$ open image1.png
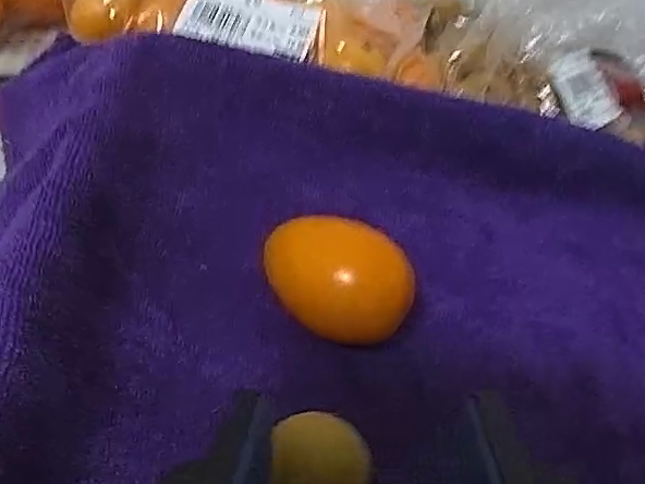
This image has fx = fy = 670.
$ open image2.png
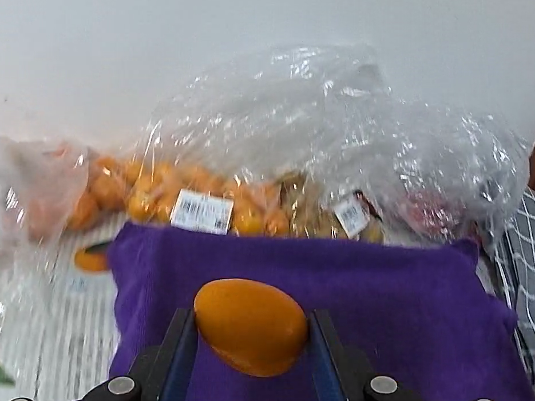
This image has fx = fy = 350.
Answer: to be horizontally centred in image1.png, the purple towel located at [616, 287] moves left.
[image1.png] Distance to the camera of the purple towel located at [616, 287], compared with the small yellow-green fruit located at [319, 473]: farther.
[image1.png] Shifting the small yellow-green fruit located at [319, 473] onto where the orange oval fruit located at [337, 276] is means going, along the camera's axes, 0.2 centimeters right, 3.8 centimeters up and 3.7 centimeters forward.
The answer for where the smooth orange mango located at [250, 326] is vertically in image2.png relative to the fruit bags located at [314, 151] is down.
